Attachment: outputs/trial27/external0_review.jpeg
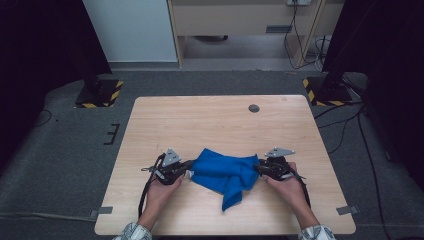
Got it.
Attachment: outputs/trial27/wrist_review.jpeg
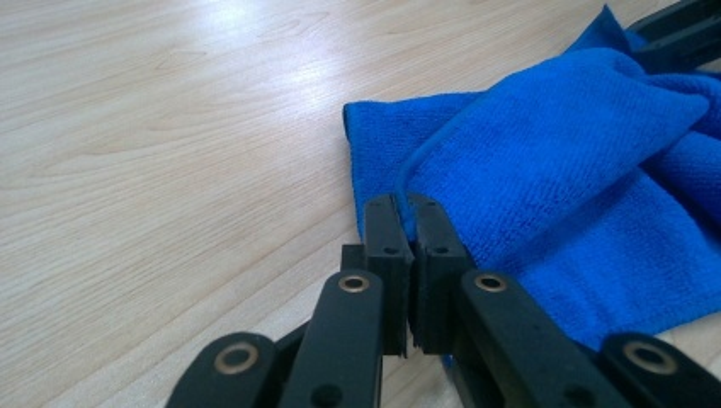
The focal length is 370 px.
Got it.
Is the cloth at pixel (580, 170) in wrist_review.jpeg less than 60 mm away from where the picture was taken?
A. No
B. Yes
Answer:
A
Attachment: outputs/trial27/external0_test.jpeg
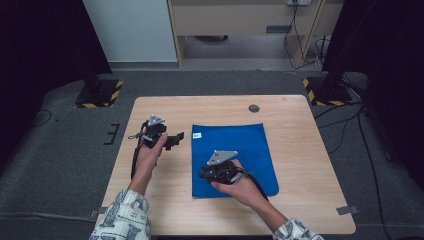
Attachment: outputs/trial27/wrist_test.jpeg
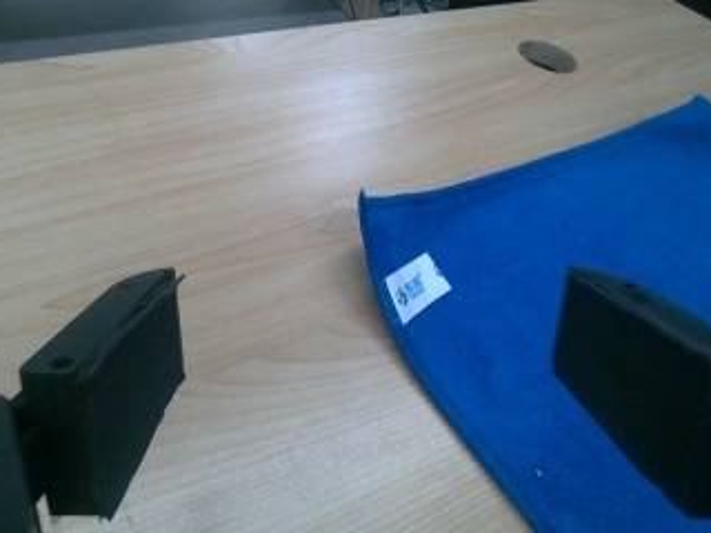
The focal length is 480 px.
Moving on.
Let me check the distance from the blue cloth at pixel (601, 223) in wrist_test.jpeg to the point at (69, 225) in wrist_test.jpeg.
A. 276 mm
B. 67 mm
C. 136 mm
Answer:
A
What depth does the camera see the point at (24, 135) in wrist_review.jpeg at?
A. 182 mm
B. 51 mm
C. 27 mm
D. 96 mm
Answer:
A
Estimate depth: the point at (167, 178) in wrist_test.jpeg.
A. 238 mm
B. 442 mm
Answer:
A
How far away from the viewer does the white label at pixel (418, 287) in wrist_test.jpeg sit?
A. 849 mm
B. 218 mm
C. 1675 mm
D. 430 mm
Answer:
B
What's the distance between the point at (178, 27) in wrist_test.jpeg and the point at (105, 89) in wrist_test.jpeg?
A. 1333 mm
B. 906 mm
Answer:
A
